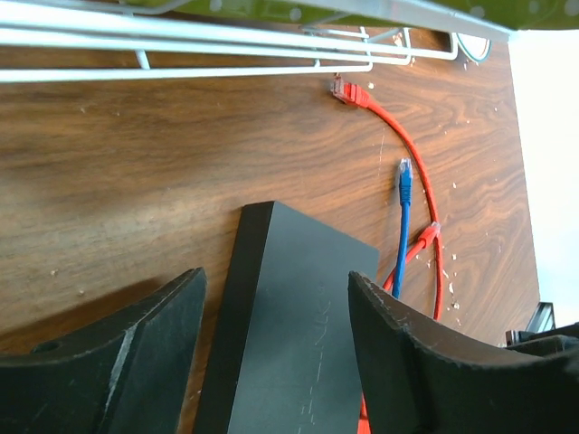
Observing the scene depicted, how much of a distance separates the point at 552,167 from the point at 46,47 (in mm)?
824

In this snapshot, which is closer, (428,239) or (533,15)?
(533,15)

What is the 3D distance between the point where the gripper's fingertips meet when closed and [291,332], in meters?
0.043

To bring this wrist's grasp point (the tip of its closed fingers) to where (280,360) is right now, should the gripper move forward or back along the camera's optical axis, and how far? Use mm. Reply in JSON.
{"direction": "forward", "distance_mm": 23}

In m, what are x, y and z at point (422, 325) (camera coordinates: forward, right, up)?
(0.088, 0.032, -0.026)

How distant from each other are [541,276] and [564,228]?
113 mm

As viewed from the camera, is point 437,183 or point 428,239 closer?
point 428,239

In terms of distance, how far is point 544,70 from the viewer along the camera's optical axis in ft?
2.194

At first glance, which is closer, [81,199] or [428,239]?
[81,199]

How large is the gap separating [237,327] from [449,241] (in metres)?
0.299

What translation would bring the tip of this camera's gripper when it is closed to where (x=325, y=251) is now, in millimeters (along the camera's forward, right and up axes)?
(50, 25, 6)

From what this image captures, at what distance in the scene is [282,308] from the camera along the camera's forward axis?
0.174 m

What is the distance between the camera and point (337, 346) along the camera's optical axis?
0.201 meters

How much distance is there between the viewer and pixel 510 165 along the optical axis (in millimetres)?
598

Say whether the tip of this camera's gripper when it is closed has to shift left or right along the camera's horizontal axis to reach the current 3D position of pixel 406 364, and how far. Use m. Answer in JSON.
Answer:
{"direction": "right", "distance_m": 0.032}

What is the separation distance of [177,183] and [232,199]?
32mm

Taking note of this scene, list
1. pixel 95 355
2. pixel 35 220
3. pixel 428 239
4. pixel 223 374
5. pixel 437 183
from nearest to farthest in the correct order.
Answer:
pixel 95 355, pixel 35 220, pixel 223 374, pixel 428 239, pixel 437 183

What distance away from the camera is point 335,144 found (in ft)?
0.832

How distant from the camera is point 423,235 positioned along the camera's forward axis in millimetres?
335

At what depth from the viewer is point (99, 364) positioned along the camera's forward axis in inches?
2.62

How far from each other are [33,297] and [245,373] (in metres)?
0.088

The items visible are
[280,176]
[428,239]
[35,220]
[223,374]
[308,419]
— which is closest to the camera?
[35,220]

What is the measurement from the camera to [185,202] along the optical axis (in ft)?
0.552

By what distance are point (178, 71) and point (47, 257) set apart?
9.0 centimetres

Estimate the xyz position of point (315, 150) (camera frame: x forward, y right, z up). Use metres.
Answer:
(0.237, 0.013, 0.047)

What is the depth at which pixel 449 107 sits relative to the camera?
0.416 meters

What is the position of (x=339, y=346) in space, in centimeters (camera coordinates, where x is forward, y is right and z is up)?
(20.3, 2.6, -7.3)
